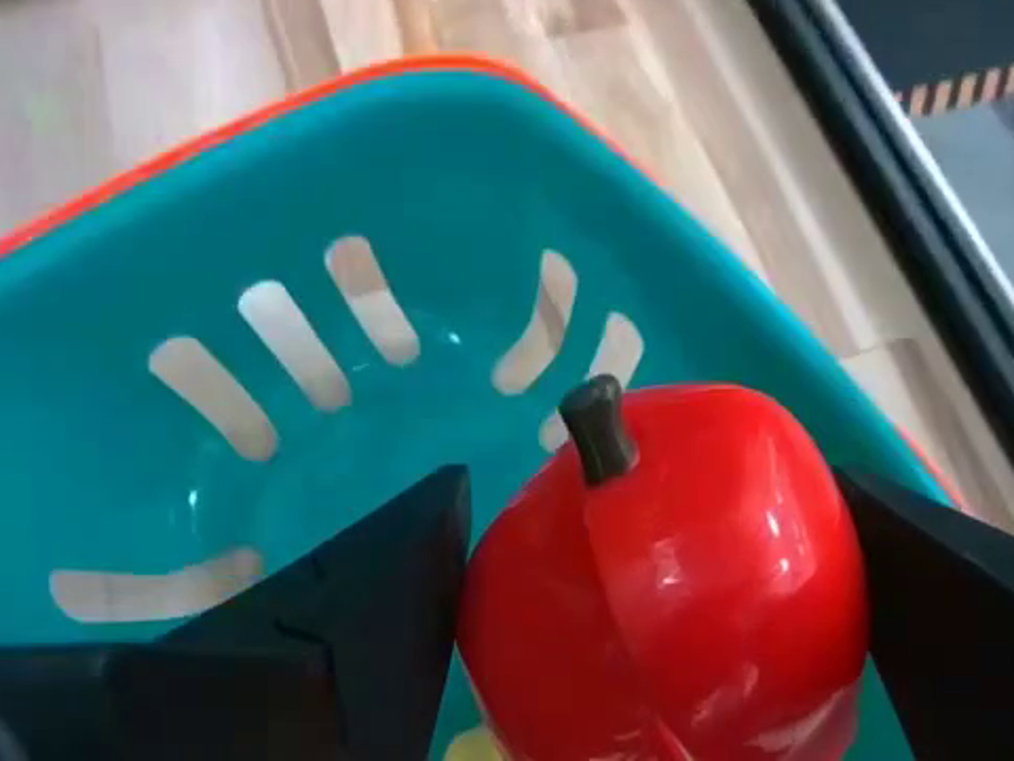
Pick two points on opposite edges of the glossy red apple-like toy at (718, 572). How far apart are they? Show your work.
Real span ≈ 5.0 cm
Edge pixels: (470, 572), (865, 572)
Span in pixels = 865 − 470 = 395 px
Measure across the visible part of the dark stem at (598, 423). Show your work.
Real span ≈ 1.2 cm
Edge pixels: (583, 382), (619, 477)
Span in pixels = √((619 − 583)² + (477 − 382)²) = 102 px
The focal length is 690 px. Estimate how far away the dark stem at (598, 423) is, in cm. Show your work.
Depth = focal length × real span / span in pixels = 690 × 1.2 / 102 = 8.1 cm
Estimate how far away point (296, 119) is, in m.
0.16
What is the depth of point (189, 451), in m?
0.20
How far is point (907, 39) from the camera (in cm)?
151.5
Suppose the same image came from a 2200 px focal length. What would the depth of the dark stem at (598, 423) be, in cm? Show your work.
Depth = focal length × real span / span in pixels = 2200 × 1.2 / 102 = 25.9 cm
